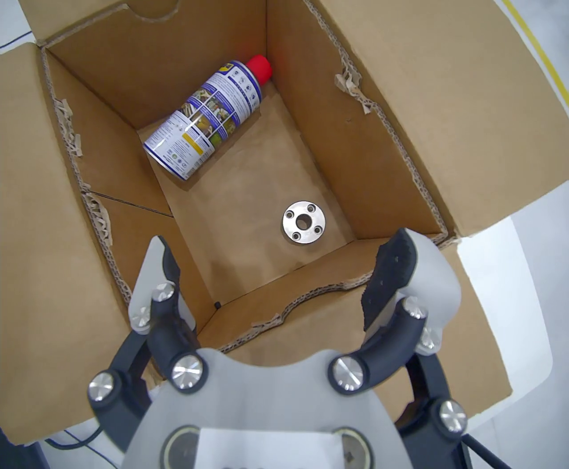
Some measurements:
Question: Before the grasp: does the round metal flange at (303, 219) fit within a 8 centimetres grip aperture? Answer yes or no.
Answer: yes

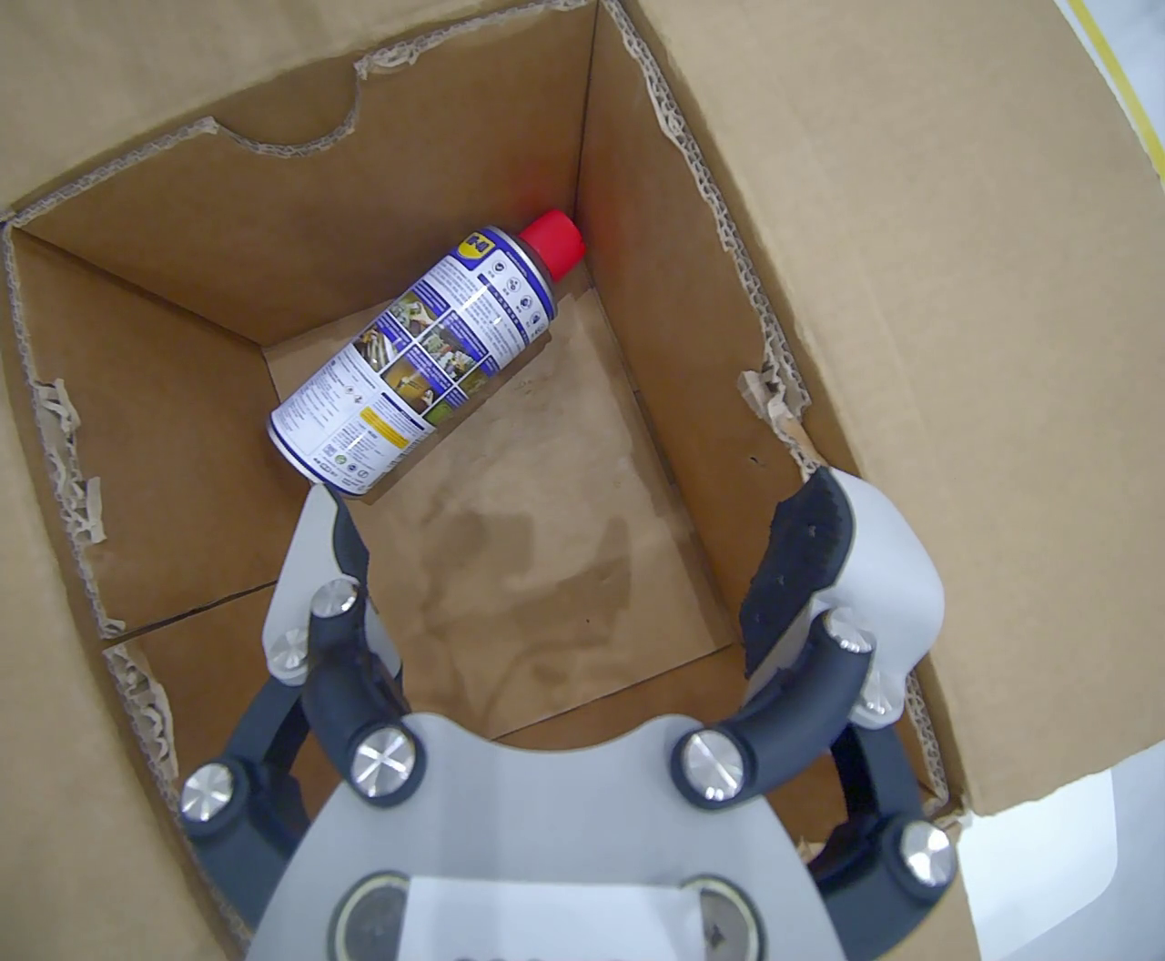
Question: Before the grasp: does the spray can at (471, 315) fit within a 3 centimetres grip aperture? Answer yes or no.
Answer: no

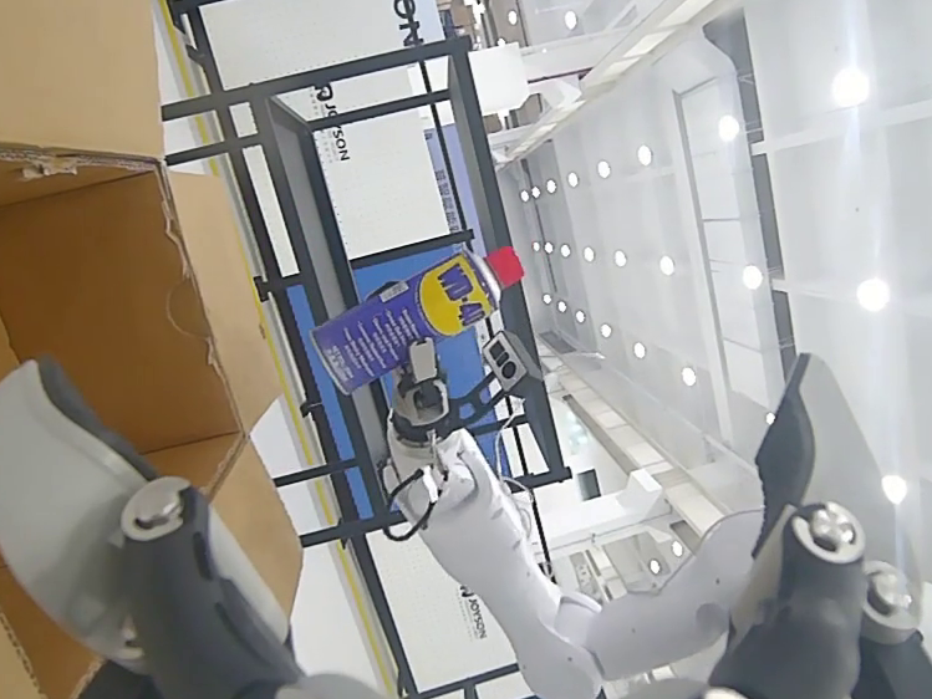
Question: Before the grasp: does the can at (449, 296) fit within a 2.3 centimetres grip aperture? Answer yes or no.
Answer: no

